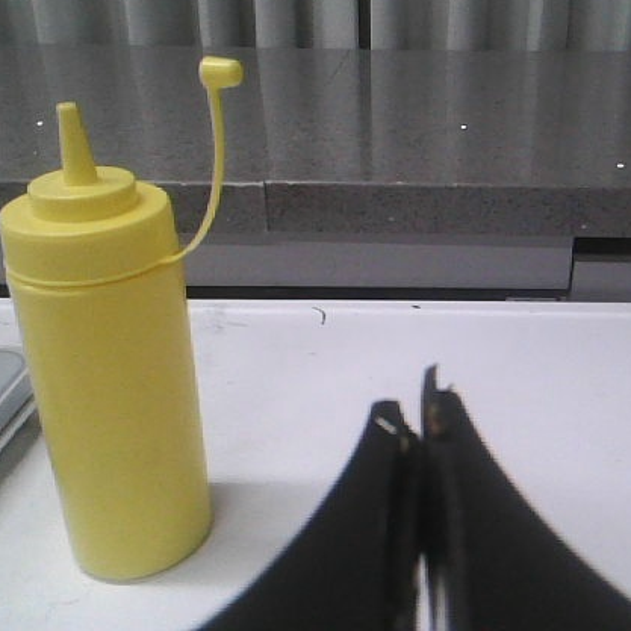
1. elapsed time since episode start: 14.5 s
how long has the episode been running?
The episode has been running for 14.5 s.
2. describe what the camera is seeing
A yellow squeeze bottle with a tethered cap stands on a white surface to the left of a blurry dark gripper, with a dark stone-like counter in the background.
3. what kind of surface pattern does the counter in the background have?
It is dark grey with a fine speckled, stone-like pattern.
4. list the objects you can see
A yellow squeeze bottle, dark gripper fingers, a white tabletop, a grey object at the left edge and a dark speckled counter behind.
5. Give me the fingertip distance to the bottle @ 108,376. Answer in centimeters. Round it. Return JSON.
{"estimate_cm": 20}
